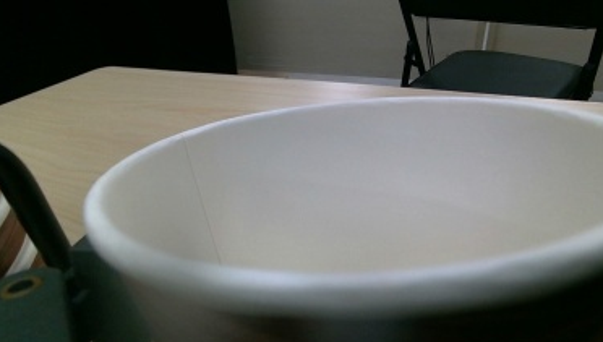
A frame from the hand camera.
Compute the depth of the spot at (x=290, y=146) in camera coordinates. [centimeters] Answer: Roughly 11.8 centimeters.
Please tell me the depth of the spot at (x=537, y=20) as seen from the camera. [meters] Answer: The camera is 0.726 meters from the spot at (x=537, y=20).
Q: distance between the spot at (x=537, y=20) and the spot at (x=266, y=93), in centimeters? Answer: About 67.1 centimeters, straight-line.
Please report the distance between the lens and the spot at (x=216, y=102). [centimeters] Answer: The depth is 39.7 centimeters.
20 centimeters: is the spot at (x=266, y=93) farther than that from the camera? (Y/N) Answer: Y
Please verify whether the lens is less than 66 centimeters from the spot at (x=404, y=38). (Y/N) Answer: N
